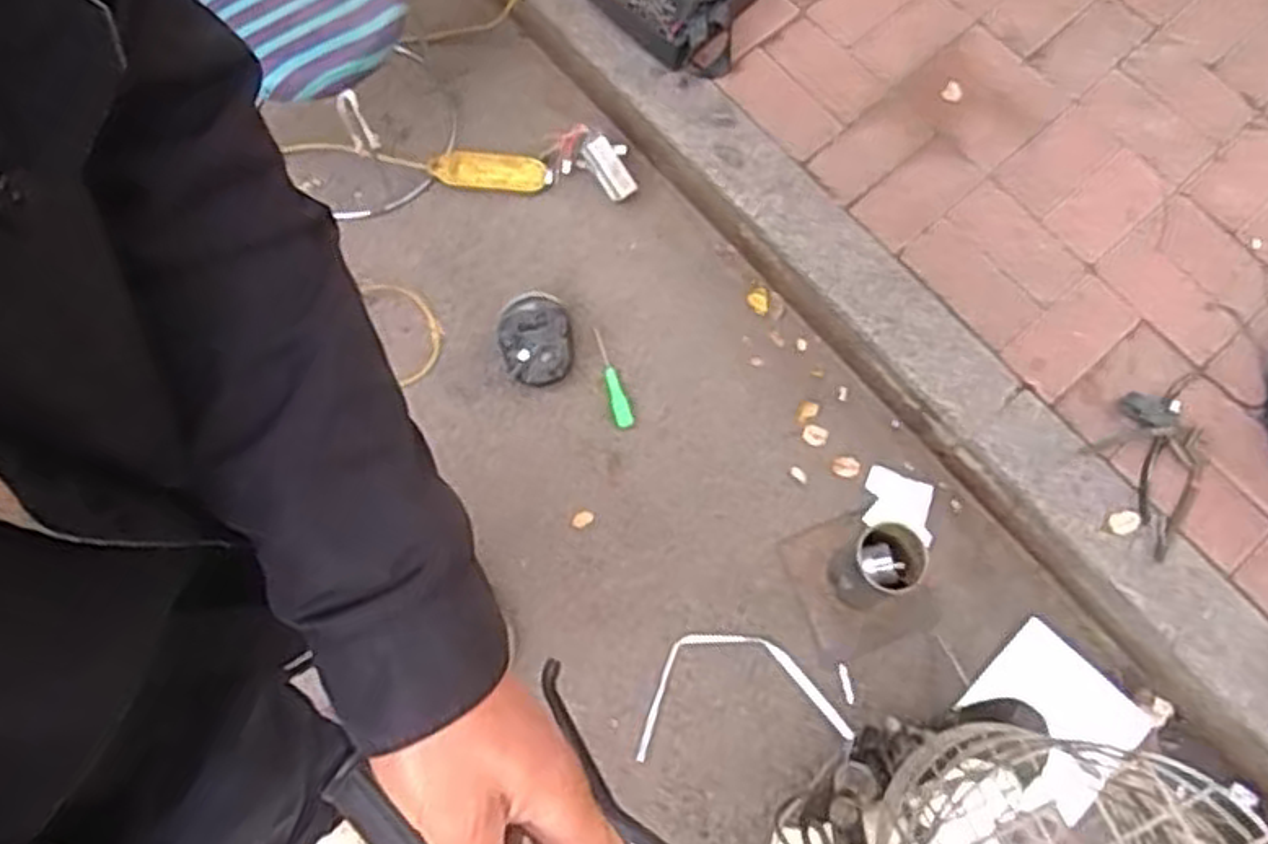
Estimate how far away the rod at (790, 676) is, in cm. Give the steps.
Endpoints: (634, 755), (855, 733)
Actual span ≈ 30.8 cm
Span in the image = √((855 − 634)² + (755 − 733)²) = 222 px
Focal length ≈ 970 px
Depth = focal length × actual span / span in the image = 970 × 30.8 / 222 = 134.6 cm
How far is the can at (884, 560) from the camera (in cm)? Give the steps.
Endpoints: (830, 566), (926, 566)
Actual span ≈ 12.9 cm
Span in the image = 926 − 830 = 96 px
Depth = focal length × actual span / span in the image = 970 × 12.9 / 96 = 130.3 cm
